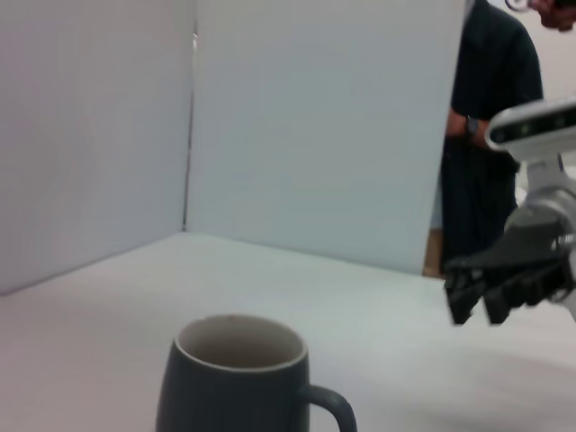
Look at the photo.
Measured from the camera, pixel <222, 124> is 933 millimeters away.
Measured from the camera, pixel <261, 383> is 283 millimeters away.
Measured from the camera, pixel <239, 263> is 806 millimeters away.
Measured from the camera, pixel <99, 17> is 664 millimeters away.
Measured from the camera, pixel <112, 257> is 768 millimeters away.
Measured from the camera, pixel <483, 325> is 656 millimeters away.
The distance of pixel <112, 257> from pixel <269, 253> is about 244 millimeters.
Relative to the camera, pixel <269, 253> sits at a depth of 882 millimeters.
